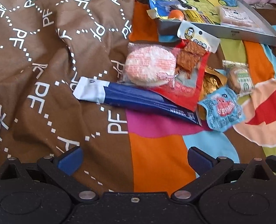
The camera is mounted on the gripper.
I need to know if the colourful bedsheet located at (155, 155) is closer than 280 mm to the camera. Return JSON.
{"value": true}
I need to know if pixel (240, 46) is closer than 500 mm to the camera. Return JSON.
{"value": true}
I need to know if pixel (70, 139) is closer than 300 mm to the camera. Return JSON.
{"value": true}
